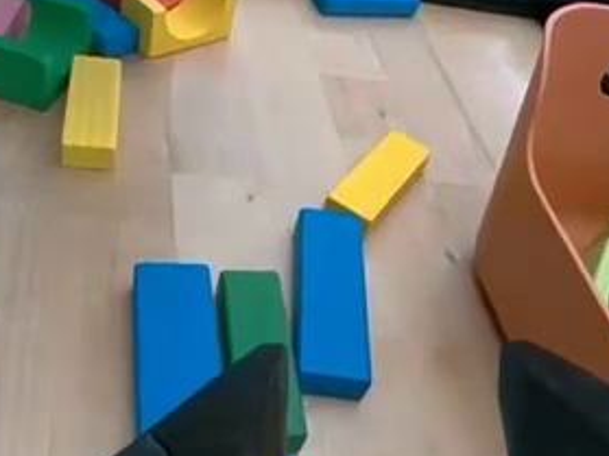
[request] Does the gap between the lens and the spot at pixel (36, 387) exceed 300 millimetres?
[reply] no
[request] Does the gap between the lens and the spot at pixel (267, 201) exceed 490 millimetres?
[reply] no
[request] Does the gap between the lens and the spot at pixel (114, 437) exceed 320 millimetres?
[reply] no
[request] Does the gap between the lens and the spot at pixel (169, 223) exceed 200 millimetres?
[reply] yes
